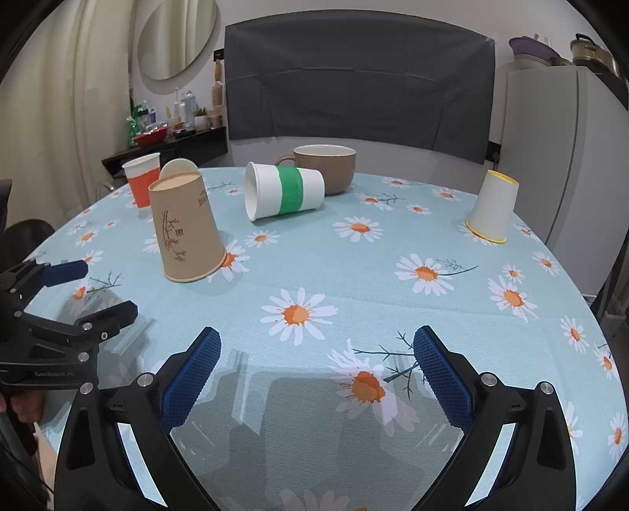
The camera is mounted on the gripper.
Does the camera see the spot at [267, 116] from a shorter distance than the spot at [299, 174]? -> no
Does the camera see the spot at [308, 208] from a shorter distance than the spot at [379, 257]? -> no
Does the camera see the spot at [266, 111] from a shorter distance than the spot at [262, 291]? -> no
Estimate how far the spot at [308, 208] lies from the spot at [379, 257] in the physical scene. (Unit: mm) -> 121 mm
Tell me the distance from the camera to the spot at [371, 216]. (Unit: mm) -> 314 mm
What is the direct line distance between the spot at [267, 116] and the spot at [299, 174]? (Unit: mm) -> 834 mm
